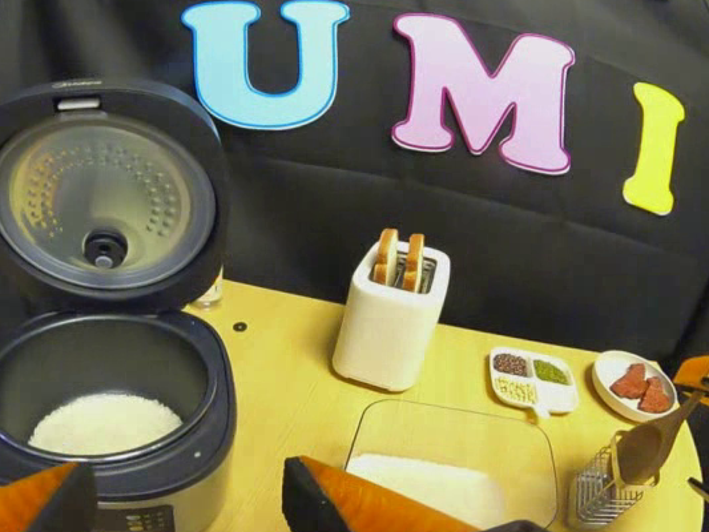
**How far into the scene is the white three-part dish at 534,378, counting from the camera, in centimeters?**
Approximately 62.3 cm

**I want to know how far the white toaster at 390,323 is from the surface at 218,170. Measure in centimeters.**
Approximately 31.1 cm

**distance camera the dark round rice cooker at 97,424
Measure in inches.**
Approximately 13.2 in

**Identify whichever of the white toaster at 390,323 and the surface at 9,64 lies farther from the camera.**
The surface at 9,64

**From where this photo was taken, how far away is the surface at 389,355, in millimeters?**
Approximately 541 mm

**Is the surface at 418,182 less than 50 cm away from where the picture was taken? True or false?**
False

